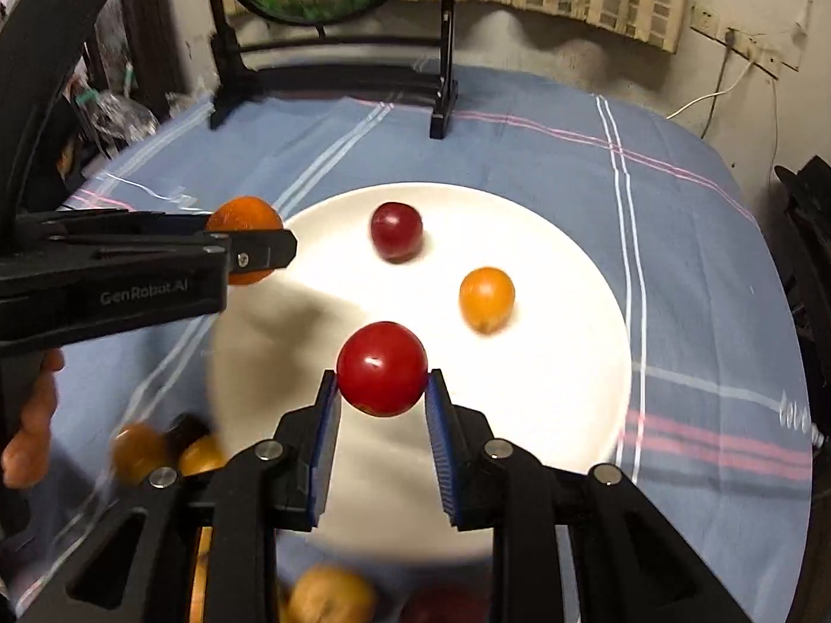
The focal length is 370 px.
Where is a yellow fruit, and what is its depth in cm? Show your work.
Pixel: (486, 296)
Opposite edges: (487, 266), (487, 335)
Apparent span = 335 - 266 = 69 px
Physical span ≈ 4.2 cm
Distance from the camera = focal length * physical span / apparent span = 370 * 4.2 / 69 = 22.5 cm
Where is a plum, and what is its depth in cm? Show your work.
Pixel: (396, 231)
Opposite edges: (369, 232), (423, 232)
Apparent span = 423 - 369 = 54 px
Physical span ≈ 3.7 cm
Distance from the camera = focal length * physical span / apparent span = 370 * 3.7 / 54 = 25.4 cm
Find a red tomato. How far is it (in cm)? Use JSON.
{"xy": [381, 367], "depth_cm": 10.8}
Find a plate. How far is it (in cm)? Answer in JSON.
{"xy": [568, 375], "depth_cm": 19.9}
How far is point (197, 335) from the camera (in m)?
0.245
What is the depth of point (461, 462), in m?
0.072
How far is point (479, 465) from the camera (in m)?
0.072
